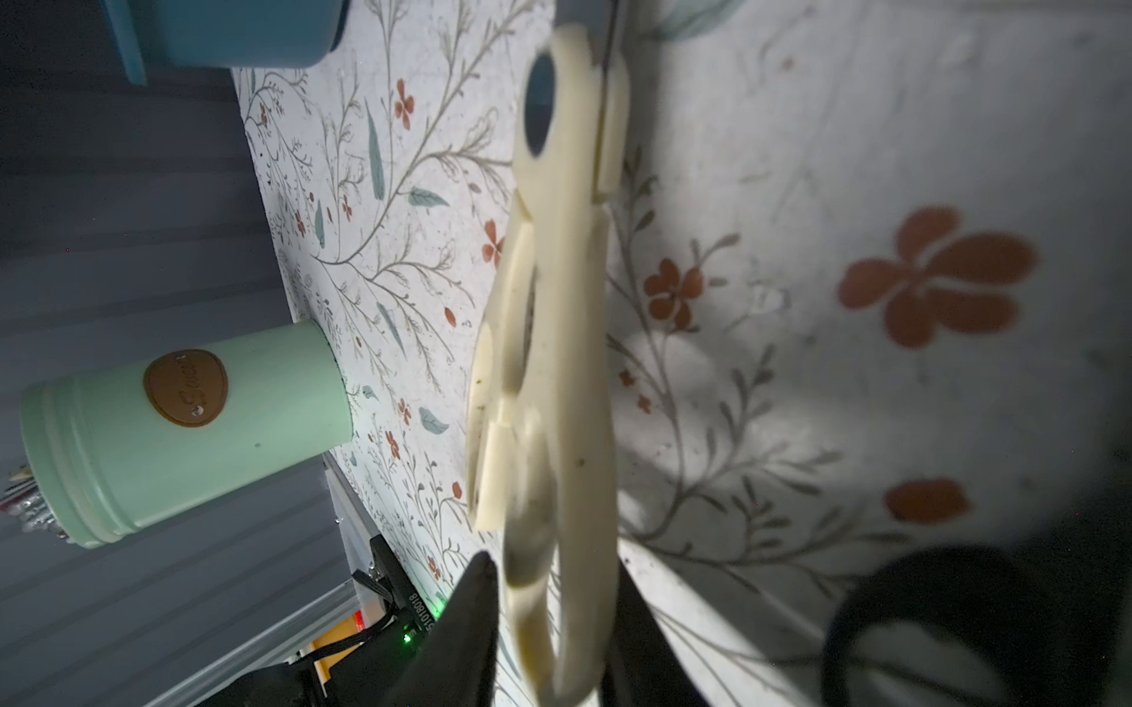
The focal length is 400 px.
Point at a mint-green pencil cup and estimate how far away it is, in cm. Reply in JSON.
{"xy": [147, 438], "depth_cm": 23.7}
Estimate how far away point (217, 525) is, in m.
0.462
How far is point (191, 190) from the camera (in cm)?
36.5
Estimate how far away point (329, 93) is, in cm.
18.0
